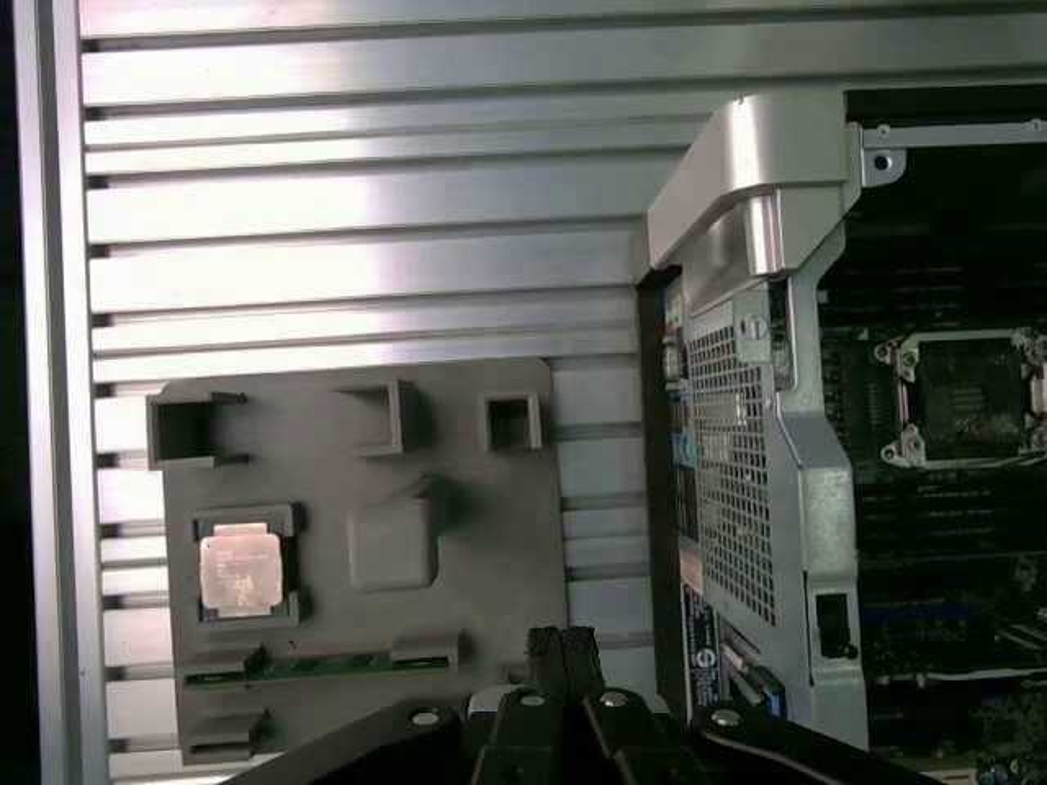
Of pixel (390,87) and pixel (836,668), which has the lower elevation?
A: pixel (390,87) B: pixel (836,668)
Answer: A
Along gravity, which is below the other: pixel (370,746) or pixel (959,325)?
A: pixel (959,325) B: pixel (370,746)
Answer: A
